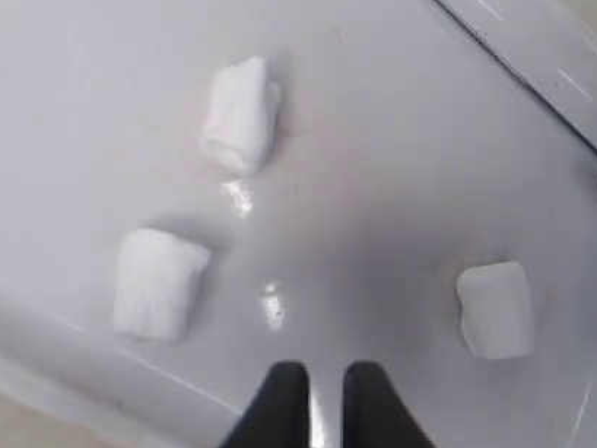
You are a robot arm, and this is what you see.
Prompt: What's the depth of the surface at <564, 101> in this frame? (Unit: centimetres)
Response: Roughly 25.6cm.

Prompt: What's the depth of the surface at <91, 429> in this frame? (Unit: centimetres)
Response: Roughly 16.8cm.

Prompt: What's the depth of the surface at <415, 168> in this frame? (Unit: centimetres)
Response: Roughly 22.4cm.

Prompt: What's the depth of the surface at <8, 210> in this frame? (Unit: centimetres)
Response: Roughly 16.9cm.

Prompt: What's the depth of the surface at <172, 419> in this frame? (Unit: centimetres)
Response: Roughly 17.9cm.

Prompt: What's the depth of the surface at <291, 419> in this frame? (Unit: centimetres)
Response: Roughly 9.5cm.

